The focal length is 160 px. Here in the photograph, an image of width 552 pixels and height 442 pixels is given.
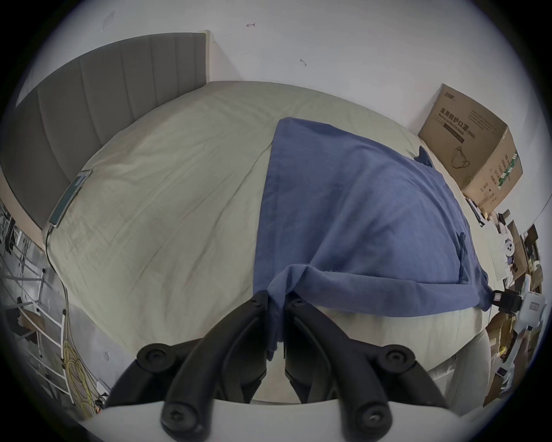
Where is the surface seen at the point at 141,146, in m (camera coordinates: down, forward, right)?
(-0.170, 0.262, -0.308)

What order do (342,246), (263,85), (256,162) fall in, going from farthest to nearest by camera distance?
1. (263,85)
2. (256,162)
3. (342,246)

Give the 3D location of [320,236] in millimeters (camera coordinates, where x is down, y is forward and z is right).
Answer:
(17, 187, 52)

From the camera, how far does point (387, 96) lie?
0.661 m

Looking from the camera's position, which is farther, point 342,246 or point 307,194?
point 307,194

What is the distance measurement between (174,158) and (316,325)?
0.315 metres

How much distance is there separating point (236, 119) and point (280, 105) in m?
0.197

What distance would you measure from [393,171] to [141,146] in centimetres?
56.6

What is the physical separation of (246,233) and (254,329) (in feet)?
0.379

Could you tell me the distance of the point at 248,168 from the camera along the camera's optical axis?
0.793 ft

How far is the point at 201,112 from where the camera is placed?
37.6 cm

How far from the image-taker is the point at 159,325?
0.350 feet

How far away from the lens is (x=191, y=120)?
13.32 inches

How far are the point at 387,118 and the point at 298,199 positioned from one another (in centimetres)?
103.1

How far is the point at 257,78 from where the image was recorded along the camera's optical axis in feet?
2.425

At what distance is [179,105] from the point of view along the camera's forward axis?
1.406 feet

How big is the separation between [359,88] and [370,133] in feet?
1.964

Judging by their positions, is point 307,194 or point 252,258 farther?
point 307,194

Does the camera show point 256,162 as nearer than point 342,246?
No

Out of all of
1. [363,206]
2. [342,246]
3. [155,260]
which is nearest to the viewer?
[155,260]

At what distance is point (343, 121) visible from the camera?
0.453 meters

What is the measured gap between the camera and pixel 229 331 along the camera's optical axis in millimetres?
62

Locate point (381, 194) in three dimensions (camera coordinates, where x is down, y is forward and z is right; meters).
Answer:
(-0.046, 0.233, 0.174)
